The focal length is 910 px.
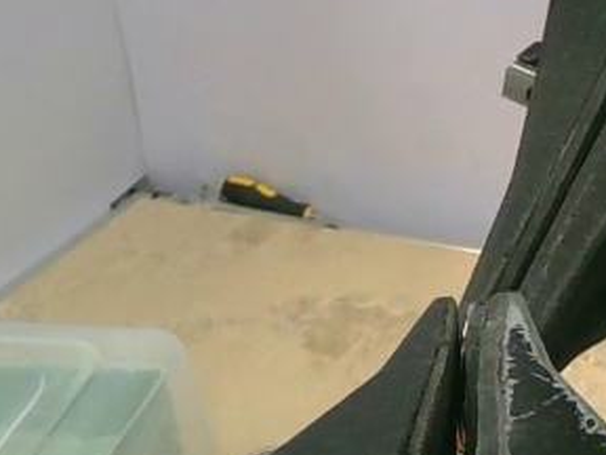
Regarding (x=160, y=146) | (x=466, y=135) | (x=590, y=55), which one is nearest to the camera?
(x=590, y=55)

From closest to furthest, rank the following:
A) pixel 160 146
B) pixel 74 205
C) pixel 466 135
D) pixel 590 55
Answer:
pixel 590 55 → pixel 466 135 → pixel 74 205 → pixel 160 146

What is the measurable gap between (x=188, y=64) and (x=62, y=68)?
0.122 metres

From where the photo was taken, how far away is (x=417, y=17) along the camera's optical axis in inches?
32.80

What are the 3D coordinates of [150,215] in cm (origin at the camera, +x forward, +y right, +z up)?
(98.8, -14.7, 1.4)

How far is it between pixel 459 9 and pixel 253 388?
0.373 metres

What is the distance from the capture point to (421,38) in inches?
33.12

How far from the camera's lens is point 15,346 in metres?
0.432

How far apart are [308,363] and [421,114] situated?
11.05 inches

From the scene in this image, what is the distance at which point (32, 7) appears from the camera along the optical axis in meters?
0.893

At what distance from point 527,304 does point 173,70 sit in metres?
0.901

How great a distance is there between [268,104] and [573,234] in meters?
0.830

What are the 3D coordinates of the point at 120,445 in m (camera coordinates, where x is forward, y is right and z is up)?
(0.400, -0.069, -0.087)

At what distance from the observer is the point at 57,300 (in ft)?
2.852

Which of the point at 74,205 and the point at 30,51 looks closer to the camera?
the point at 30,51

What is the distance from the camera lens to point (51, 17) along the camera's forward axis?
3.006ft

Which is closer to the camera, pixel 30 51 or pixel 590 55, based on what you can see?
pixel 590 55

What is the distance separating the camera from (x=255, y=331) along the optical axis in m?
0.788

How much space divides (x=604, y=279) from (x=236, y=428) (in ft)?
1.818

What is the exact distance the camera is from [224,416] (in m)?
0.702

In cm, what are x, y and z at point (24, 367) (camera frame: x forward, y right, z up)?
(42.0, -11.1, -5.7)

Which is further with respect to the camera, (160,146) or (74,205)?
(160,146)

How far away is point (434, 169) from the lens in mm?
905
